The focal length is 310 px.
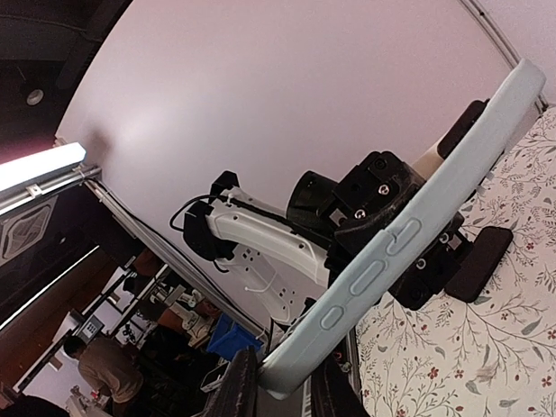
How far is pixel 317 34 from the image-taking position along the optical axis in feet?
1.988

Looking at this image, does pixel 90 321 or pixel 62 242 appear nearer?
pixel 90 321

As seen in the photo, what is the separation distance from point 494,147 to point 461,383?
0.399 metres

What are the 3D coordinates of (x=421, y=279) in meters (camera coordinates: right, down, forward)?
(0.092, 0.046, 0.180)

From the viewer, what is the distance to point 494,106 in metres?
0.074

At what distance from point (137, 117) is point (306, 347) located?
78.7 cm

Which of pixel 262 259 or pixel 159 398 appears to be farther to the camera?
pixel 159 398

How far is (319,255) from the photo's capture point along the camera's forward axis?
33.1cm

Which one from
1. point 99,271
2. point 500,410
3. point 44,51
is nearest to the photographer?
point 500,410

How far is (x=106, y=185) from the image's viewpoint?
2.611 ft

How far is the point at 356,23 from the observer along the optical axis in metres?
0.586

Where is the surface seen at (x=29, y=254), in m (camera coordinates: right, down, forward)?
(-3.732, 0.698, 3.531)

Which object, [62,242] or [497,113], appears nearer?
[497,113]

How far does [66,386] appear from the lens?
2.304m

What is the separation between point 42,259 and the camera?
12.644ft

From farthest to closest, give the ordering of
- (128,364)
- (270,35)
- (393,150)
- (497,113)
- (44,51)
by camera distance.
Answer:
(128,364)
(44,51)
(393,150)
(270,35)
(497,113)

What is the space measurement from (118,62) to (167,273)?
0.656 metres

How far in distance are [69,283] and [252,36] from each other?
5431 mm

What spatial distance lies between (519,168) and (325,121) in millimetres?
447

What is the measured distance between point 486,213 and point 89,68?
1031 mm

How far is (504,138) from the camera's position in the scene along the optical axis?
0.073 meters

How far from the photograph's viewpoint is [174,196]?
0.780 meters

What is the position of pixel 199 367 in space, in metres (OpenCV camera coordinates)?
(-0.954, 1.926, 3.318)
